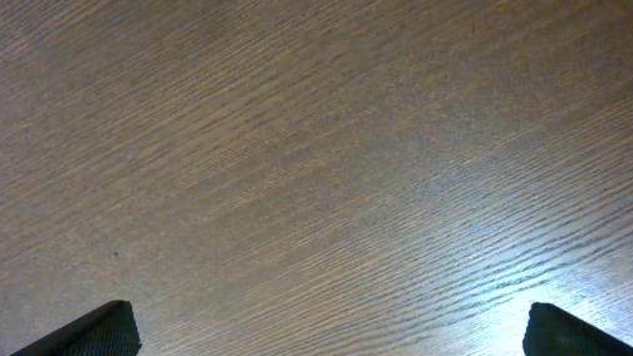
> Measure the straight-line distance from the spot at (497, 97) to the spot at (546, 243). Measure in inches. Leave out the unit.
3.8
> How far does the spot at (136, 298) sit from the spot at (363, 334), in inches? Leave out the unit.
5.8
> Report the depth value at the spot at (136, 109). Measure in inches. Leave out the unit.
9.4
